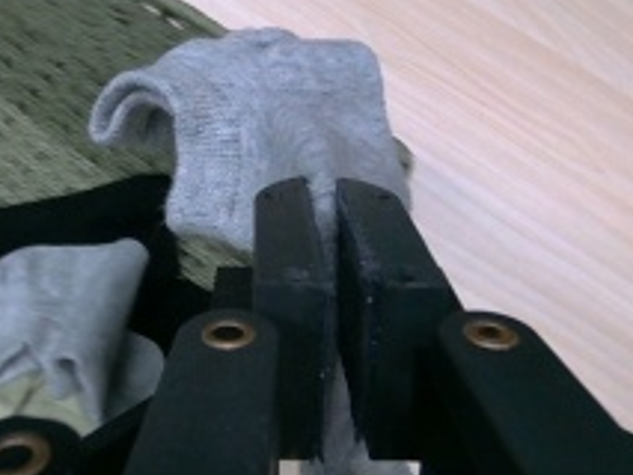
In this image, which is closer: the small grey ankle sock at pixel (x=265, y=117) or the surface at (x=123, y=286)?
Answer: The small grey ankle sock at pixel (x=265, y=117).
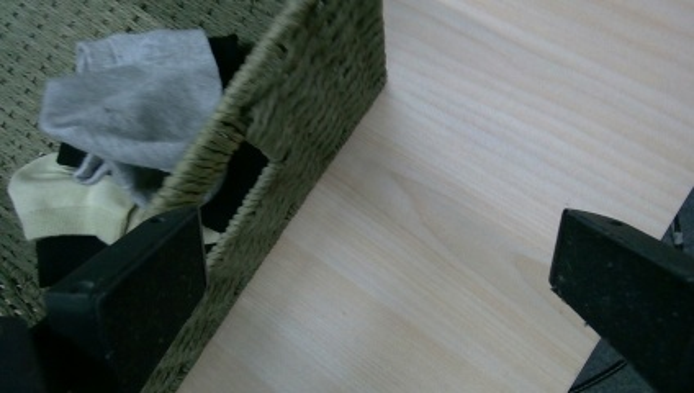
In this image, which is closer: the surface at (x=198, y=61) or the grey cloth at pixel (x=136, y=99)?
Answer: The grey cloth at pixel (x=136, y=99).
